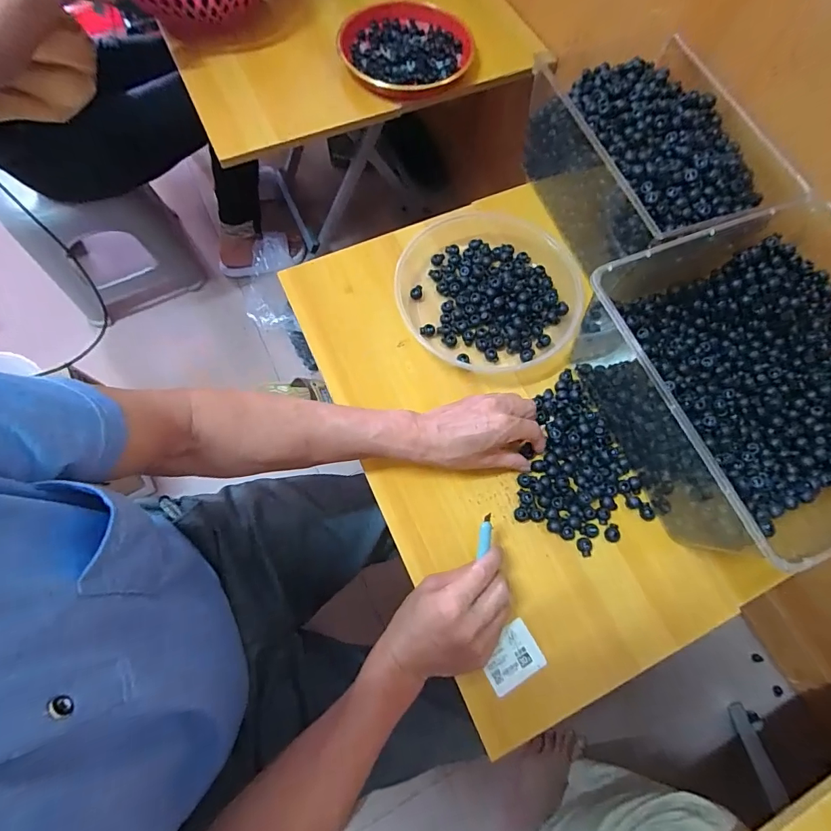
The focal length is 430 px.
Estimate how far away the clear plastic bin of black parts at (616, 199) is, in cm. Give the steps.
Edge pixels: (534, 70), (809, 192)
Physical size ≈ 38.5 cm
Apparent size = √((809 − 534)² + (192 − 70)²) = 301 px
Distance = focal length × physical size ÷ apparent size = 430 × 38.5 ÷ 301 = 55.0 cm
